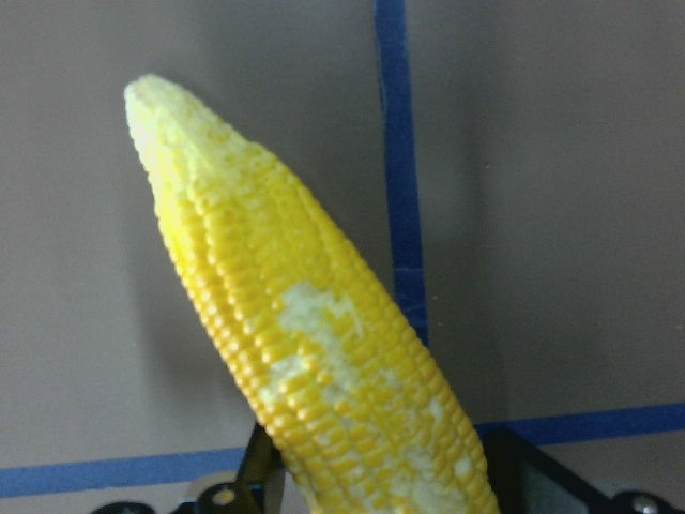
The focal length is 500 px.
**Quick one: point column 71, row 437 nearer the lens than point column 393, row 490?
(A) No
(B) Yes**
A

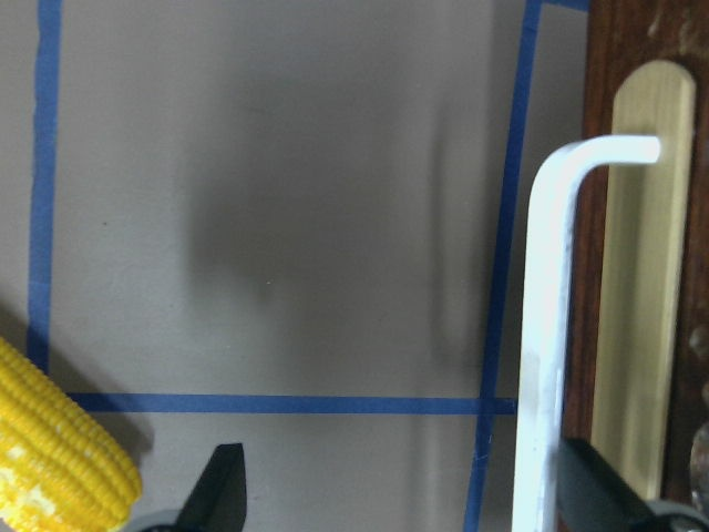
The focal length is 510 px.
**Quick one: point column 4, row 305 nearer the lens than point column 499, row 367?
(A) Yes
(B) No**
A

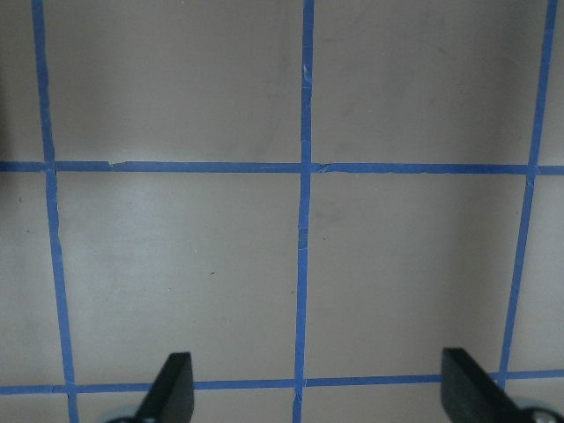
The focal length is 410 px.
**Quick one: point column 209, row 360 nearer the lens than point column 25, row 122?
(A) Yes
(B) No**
B

